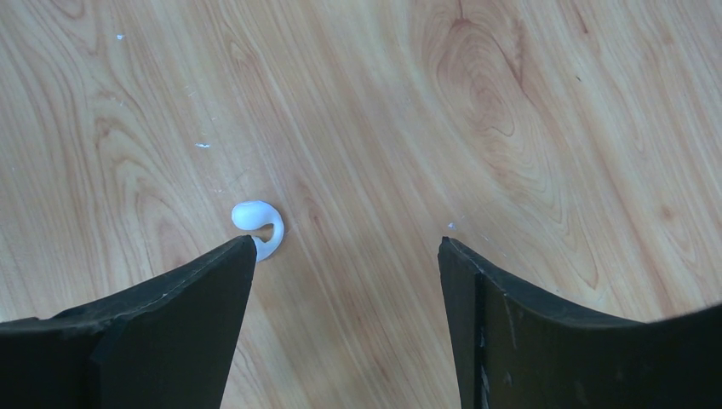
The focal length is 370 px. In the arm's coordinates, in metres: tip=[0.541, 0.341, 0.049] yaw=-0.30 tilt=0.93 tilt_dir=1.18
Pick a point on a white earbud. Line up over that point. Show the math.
White earbud: at (254, 213)
Spot straight below the gripper: (338, 242)
Gap right in the image ~ -0.039 m
Gap up in the image ~ 0.013 m
Image right, in the arm's axes = (cos(yaw), sin(yaw)) = (cos(-0.30), sin(-0.30)) = (0.955, -0.296)
Image up, in the arm's axes = (-sin(yaw), cos(yaw)) = (0.296, 0.955)
Move = gap right * image right + gap up * image up = -0.039 * (0.955, -0.296) + 0.013 * (0.296, 0.955) = (-0.033, 0.024) m
New position = tip + move = (0.541, 0.341) + (-0.033, 0.024) = (0.508, 0.365) m
Length of the move = sqrt((-0.033)**2 + 0.024**2) = 0.041 m
Lined up before the move (within 0.02 m)? 0.041 >= 0.02, so no
